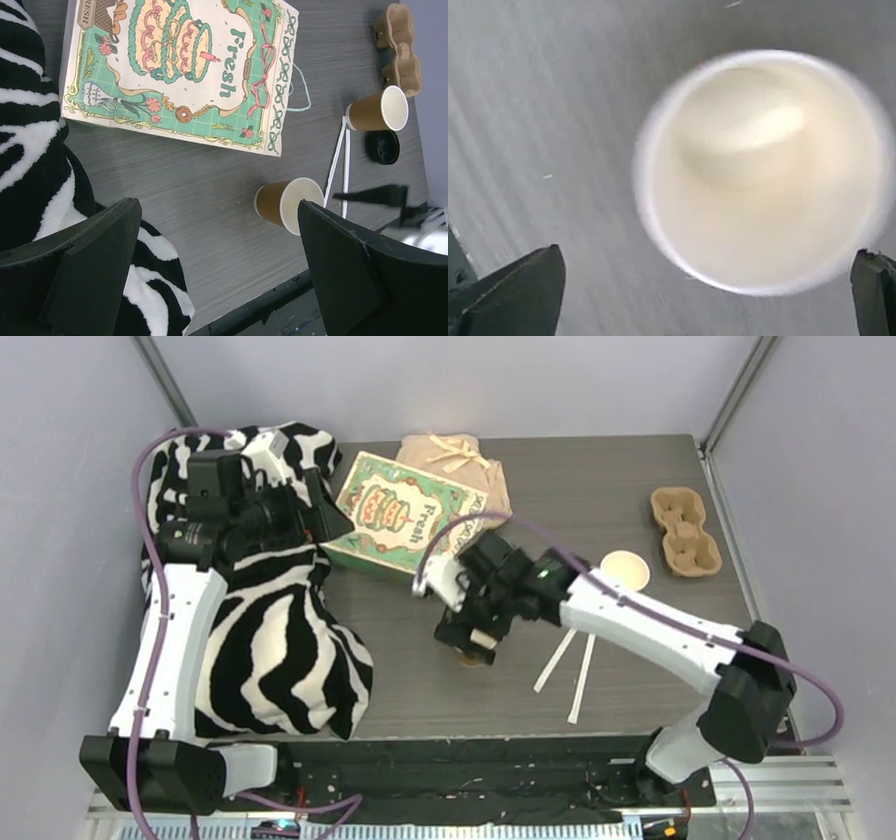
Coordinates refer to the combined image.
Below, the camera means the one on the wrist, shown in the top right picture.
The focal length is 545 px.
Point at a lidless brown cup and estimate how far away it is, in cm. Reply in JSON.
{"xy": [760, 174], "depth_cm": 28.1}
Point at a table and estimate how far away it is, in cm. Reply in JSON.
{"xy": [484, 34], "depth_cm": 25.3}
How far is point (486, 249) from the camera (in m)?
0.288
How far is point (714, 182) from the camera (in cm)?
28.1
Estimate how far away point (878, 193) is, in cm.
19.7
